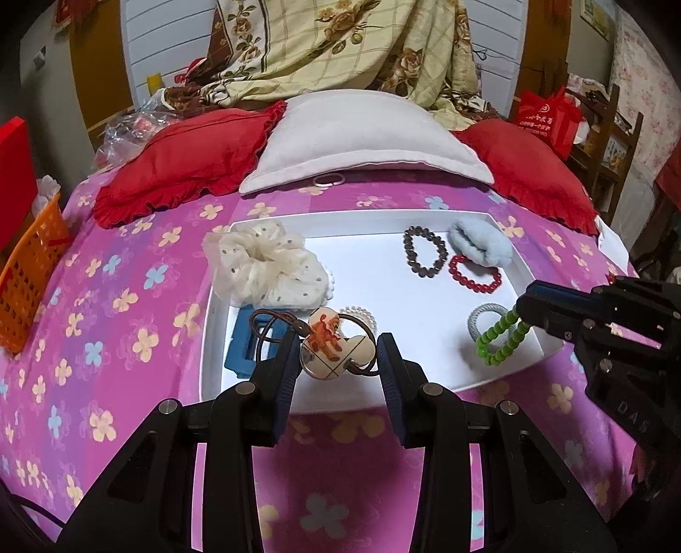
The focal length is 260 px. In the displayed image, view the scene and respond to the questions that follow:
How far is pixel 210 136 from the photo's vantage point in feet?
1.219

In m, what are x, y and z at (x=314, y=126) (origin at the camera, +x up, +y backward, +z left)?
(0.238, -0.360, 0.035)

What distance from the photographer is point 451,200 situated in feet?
1.253

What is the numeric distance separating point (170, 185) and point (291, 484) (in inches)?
17.77

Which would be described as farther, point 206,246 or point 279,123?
point 279,123

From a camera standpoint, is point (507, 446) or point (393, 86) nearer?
point (507, 446)

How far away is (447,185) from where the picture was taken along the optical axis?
411 mm

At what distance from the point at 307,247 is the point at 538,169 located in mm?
484

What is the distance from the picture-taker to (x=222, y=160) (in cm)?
37.4

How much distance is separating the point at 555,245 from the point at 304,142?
1.449 feet

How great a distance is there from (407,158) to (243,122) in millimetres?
294

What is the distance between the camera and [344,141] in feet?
1.163

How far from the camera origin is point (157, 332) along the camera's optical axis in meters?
0.225

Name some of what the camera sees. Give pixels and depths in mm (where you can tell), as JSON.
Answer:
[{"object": "grey coil ring", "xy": [481, 317]}, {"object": "pink flowered bedspread", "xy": [127, 340], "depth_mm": 215}, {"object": "white tray", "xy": [383, 277], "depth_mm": 275}, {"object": "cream scrunchie", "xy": [264, 267], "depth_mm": 219}, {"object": "pale blue scrunchie", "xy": [481, 244], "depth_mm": 258}, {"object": "round cartoon charm", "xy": [327, 347], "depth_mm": 117}]

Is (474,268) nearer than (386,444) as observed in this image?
No

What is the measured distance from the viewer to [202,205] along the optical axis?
364 millimetres

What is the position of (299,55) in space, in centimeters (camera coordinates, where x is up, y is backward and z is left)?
(72.3, -61.6, 12.2)

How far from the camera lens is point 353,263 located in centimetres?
28.7
